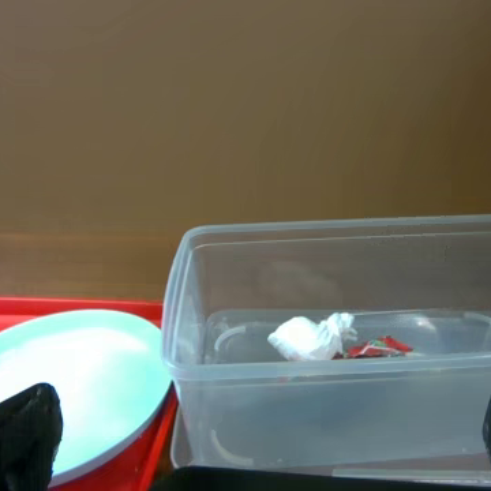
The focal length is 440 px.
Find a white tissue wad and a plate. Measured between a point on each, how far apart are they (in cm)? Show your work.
White tissue wad: at (308, 341), depth ≈ 36.1 cm
Plate: at (87, 352), depth ≈ 38.6 cm
Gap in the image plane ≈ 19.2 cm
Depth gap = 38.6 - 36.1 = 2.5 cm
Total distance = √(gap in the image plane² + depth gap²) = √(19.2² + 2.5²) = 19.4 cm
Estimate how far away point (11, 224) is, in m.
0.64
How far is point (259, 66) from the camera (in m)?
0.53
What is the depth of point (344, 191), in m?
0.59
